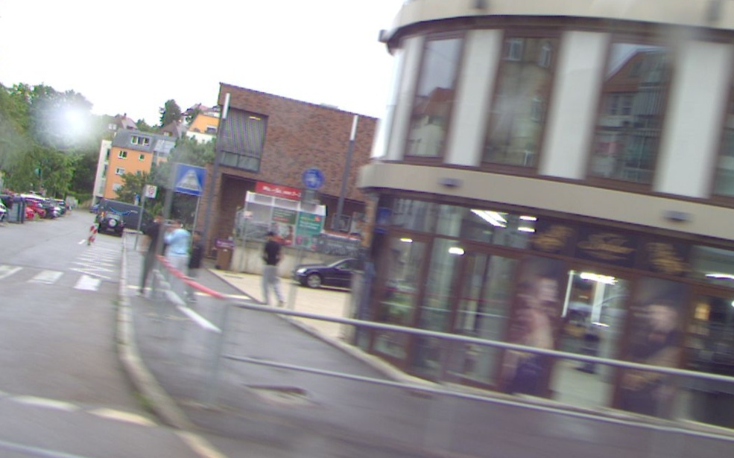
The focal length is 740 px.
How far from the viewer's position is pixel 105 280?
21.3m

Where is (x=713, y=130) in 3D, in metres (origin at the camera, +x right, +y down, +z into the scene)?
(5.07, -1.39, 10.46)

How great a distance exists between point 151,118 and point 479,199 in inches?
313

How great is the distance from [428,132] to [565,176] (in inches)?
130

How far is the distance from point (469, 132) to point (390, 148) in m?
1.99

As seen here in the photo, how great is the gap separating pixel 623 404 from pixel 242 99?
3285 centimetres

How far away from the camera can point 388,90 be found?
48.4 ft

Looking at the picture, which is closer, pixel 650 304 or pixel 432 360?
pixel 650 304

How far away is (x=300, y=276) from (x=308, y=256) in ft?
14.2

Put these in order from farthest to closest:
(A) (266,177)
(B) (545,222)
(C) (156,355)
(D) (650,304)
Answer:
(A) (266,177) → (B) (545,222) → (D) (650,304) → (C) (156,355)

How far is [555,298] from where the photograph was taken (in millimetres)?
11026

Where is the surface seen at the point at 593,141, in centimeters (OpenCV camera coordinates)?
(346, -129, 1102)

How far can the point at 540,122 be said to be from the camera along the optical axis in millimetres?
12289

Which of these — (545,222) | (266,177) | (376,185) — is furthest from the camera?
(266,177)

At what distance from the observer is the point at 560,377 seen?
42.6ft

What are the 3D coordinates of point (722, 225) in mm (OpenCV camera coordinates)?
(5051, -59, 10093)

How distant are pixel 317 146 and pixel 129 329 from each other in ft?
101

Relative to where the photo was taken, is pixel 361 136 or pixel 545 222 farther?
pixel 361 136

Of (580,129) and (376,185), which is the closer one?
(580,129)

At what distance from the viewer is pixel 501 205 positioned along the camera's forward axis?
11.7m

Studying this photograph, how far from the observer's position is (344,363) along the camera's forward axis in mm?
10400

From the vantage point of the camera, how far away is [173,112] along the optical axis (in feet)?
53.6

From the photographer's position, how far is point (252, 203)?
3523cm
